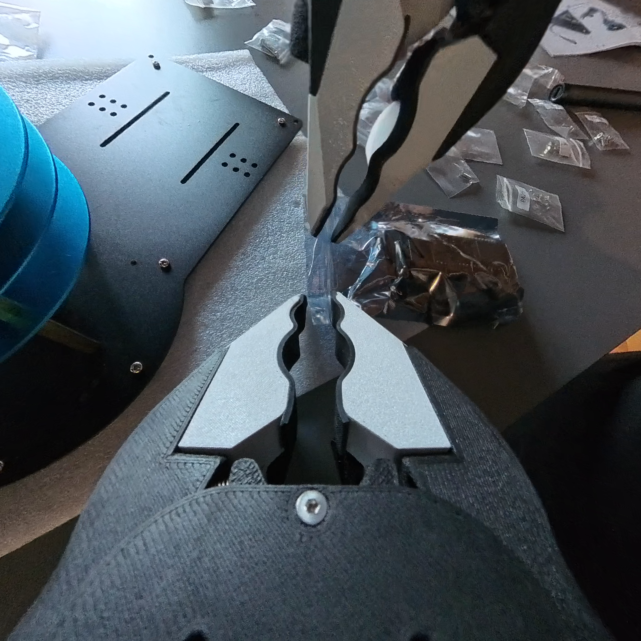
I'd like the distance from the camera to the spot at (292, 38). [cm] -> About 12.1 cm from the camera.
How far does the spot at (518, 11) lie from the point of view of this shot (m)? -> The spot at (518, 11) sits about 0.101 m away.
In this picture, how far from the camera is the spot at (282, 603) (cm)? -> It's roughly 4.0 cm from the lens.
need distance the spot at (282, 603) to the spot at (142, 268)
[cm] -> About 15.1 cm, straight-line.
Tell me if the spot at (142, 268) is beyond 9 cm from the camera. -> yes
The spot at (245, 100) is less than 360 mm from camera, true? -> yes
